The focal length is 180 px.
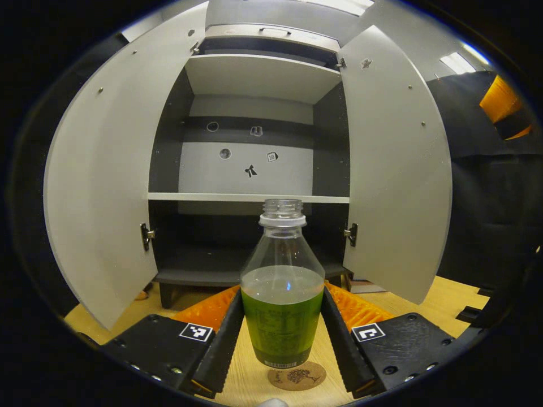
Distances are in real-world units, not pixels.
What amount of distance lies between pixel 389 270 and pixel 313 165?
486mm

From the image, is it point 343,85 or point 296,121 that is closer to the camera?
point 343,85

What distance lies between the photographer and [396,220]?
26.2 centimetres

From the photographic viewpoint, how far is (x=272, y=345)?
0.344 ft

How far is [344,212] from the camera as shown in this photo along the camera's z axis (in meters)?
0.427

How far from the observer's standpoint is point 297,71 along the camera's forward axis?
1.330 ft

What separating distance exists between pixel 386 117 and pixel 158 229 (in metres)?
0.563

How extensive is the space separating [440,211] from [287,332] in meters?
0.255

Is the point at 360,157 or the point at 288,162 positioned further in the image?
the point at 288,162

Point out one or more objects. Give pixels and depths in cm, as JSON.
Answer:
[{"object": "uncapped bottle", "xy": [283, 294], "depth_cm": 10.0}]

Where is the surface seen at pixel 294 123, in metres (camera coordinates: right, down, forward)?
(0.081, -0.346, 0.633)

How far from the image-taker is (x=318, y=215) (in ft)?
1.877

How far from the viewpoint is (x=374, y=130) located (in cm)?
30.8

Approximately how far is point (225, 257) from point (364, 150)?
471 millimetres

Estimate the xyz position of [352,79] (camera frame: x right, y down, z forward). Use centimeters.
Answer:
(20.3, -38.0, 34.2)

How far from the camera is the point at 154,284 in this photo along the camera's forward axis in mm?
456

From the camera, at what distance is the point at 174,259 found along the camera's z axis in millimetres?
430

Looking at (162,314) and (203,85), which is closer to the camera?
(162,314)
